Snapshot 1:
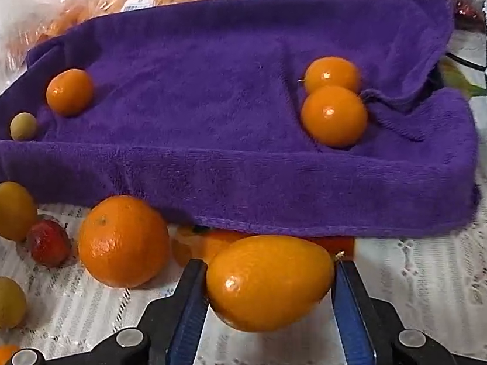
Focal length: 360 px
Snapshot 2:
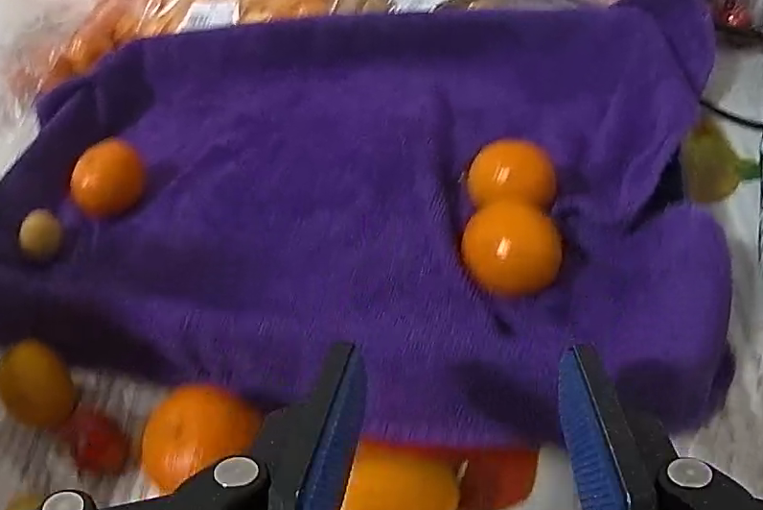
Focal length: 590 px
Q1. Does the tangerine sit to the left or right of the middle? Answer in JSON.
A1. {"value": "right"}

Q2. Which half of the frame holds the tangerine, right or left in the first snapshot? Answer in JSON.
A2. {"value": "left"}

